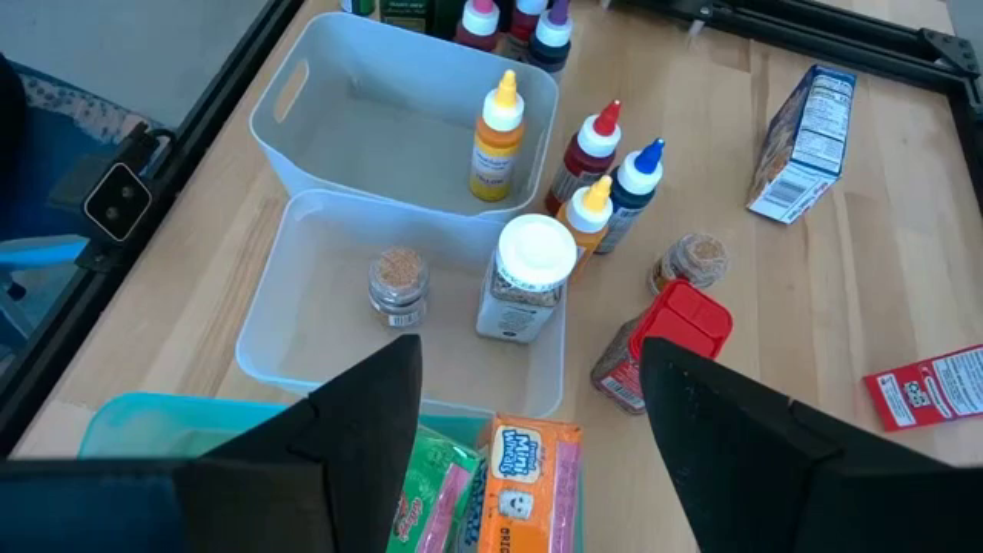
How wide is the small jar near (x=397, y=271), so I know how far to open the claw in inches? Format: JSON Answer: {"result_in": 1.5}
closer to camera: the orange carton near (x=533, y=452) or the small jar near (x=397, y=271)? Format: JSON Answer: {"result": "orange carton"}
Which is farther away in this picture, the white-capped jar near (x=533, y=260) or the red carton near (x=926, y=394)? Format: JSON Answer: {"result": "red carton"}
